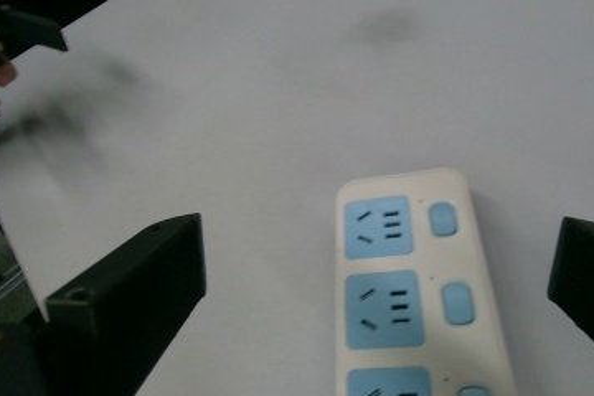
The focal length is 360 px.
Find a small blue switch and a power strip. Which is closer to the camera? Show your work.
Small blue switch: pixel (443, 215), depth ≈ 17.8 cm
Power strip: pixel (421, 342), depth ≈ 14.9 cm
Depths: 14.9 < 17.8
Answer: power strip
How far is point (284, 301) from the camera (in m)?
0.21
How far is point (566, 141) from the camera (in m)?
0.22
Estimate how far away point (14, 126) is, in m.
0.39
